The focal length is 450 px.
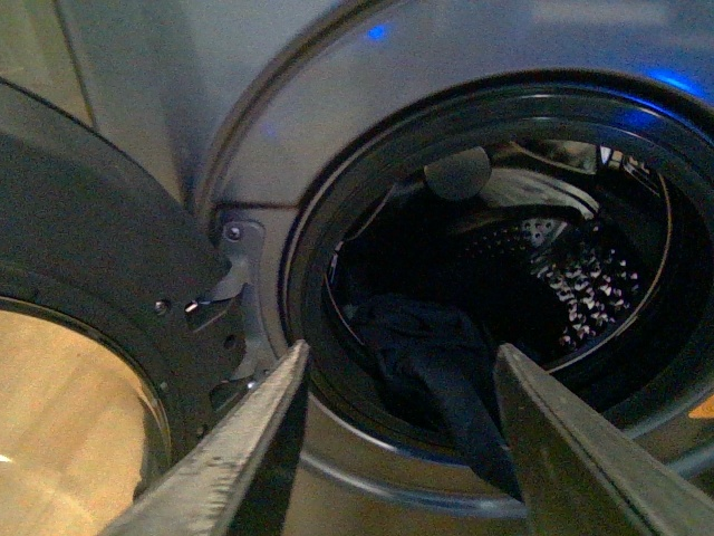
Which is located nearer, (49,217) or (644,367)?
(49,217)

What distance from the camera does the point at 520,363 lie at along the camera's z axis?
0.289 feet

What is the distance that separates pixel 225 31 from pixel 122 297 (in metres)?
0.157

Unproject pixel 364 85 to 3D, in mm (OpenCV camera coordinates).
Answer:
(4, -109, 257)

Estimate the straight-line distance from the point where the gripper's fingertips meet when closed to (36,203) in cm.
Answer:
18.2

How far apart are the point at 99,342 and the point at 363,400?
0.255 meters

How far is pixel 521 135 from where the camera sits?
0.272m

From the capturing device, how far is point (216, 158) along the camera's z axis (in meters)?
0.285

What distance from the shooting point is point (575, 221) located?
75.4 centimetres

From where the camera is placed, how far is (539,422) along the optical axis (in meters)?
0.079

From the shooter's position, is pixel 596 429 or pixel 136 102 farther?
pixel 136 102

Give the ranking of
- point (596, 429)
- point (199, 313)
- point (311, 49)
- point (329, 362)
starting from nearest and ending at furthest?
point (596, 429) < point (311, 49) < point (199, 313) < point (329, 362)

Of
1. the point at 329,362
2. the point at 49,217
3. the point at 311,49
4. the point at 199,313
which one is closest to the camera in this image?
the point at 49,217

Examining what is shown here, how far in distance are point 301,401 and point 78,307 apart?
0.591 feet

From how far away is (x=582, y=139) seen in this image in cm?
27.6

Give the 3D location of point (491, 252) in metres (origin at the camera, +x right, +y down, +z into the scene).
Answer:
(0.235, -0.037, 0.776)

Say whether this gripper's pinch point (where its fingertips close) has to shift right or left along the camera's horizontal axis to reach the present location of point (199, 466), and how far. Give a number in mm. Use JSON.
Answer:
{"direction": "left", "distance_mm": 32}

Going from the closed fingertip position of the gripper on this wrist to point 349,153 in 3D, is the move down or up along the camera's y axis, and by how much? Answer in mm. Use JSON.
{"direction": "up", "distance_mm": 95}

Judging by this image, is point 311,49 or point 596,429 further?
point 311,49

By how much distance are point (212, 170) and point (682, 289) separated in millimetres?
417

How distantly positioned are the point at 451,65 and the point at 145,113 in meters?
0.184

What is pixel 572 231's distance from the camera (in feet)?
2.444

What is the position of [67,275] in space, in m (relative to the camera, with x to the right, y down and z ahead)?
(-0.137, 0.000, 0.210)

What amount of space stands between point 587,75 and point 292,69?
16.9 centimetres

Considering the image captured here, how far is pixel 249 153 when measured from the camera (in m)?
0.283

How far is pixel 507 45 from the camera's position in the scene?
0.799 feet

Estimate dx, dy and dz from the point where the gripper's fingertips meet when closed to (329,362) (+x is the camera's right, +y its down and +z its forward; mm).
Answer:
(-35, 61, 302)
